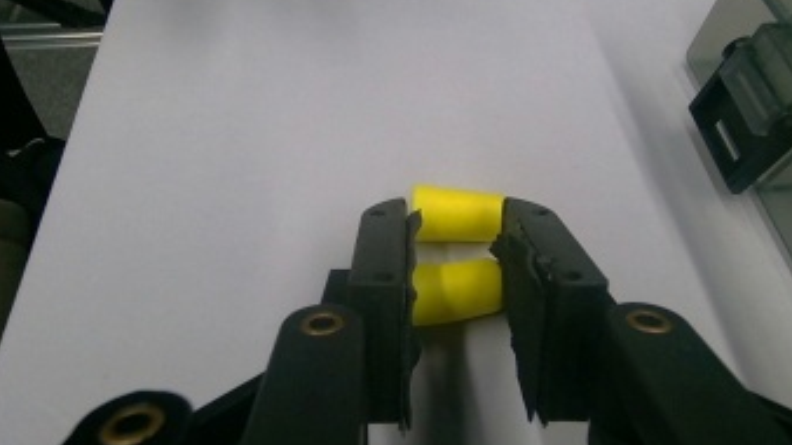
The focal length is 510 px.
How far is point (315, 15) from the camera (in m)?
0.163
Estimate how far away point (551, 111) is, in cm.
14.2
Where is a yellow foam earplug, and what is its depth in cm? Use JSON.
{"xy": [458, 286], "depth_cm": 9.0}
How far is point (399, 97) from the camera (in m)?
0.144
